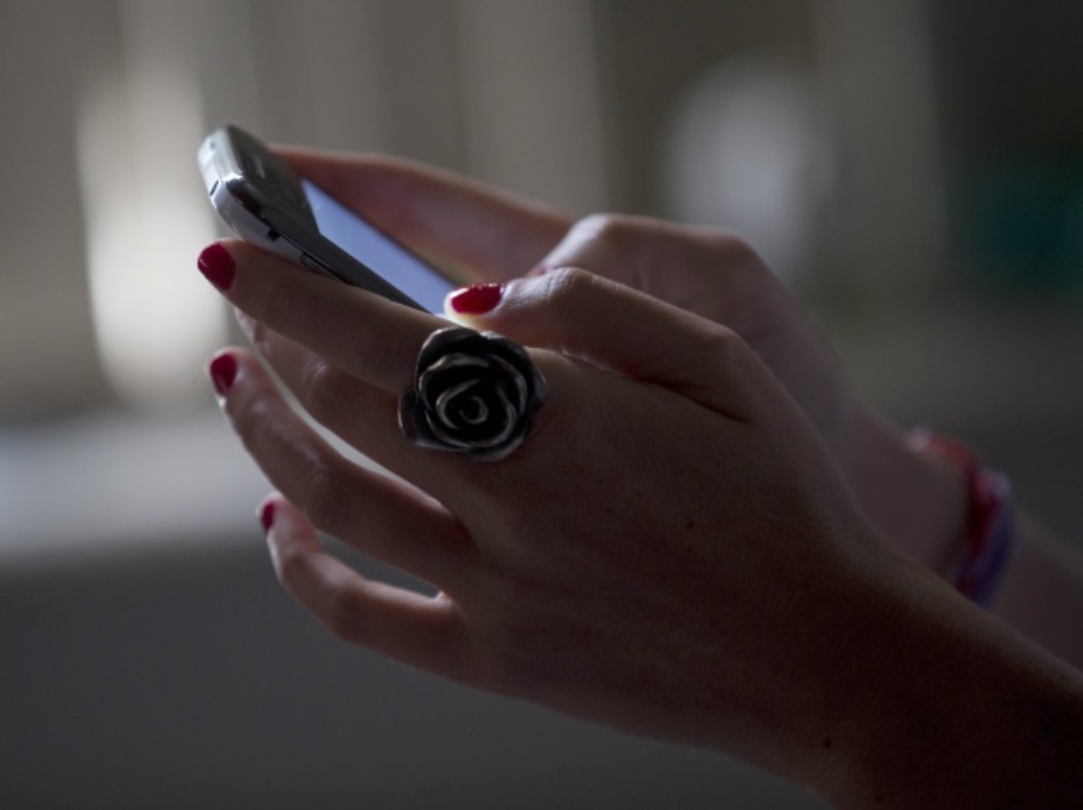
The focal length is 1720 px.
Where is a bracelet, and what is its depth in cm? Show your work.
Position in the image: (979, 517)
Endpoints: (952, 439), (991, 601)
Span in pixels = sqrt((991 - 952)^2 + (601 - 439)^2) = 167 px
True span ≈ 5.4 cm
Depth = focal length * true span / span in pixels = 1720 * 5.4 / 167 = 55.6 cm
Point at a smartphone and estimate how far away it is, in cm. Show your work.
Position in the image: (309, 222)
Endpoints: (200, 154), (442, 307)
Span in pixels = sqrt((442 - 200)^2 + (307 - 154)^2) = 286 px
True span ≈ 6.8 cm
Depth = focal length * true span / span in pixels = 1720 * 6.8 / 286 = 40.9 cm
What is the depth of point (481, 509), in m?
0.368
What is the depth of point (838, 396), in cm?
54.0
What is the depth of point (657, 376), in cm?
38.3
